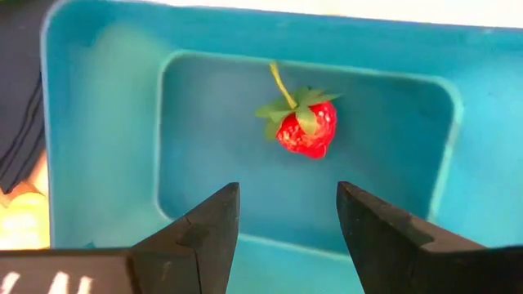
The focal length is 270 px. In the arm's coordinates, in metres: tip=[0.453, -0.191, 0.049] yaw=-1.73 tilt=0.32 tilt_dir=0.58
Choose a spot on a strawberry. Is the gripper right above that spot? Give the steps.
Strawberry: pixel (305, 127)
Going straight down, the gripper lands at: (302, 168)
Error right in the image ≈ 0.004 m
Error up in the image ≈ 0.026 m
Image right, in the arm's axes = (cos(yaw), sin(yaw)) = (cos(-1.73), sin(-1.73)) = (-0.159, -0.987)
Image up, in the arm's axes = (-sin(yaw), cos(yaw)) = (0.987, -0.159)
Move = error right × image right + error up × image up = 0.004 × (-0.159, -0.987) + 0.026 × (0.987, -0.159) = (0.025, -0.008) m
Goal = tip + move = (0.453, -0.191) + (0.025, -0.008) = (0.478, -0.199) m
Length of the move = √(0.025² + (-0.008)²) = 0.026 m
Lined up (within 0.02 m)? 0.026 ≥ 0.02, so no
